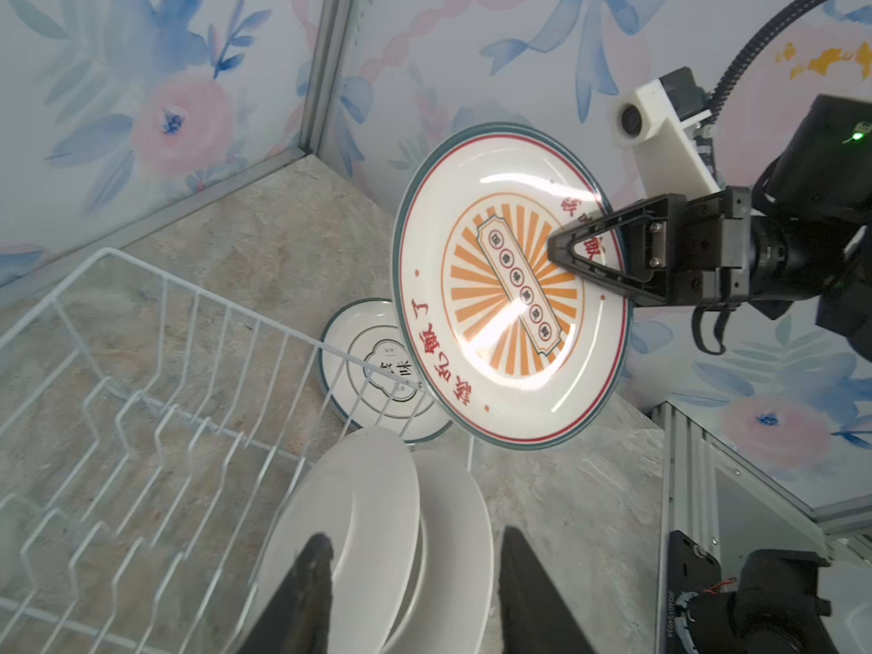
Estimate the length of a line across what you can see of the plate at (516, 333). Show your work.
Physical size ≈ 17.5 cm
Edge pixels: (474, 127), (544, 446)
Size in the image = √((544 - 474)² + (446 - 127)²) = 327 px
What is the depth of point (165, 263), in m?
0.45
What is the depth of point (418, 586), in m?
0.25
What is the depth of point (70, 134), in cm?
37.4
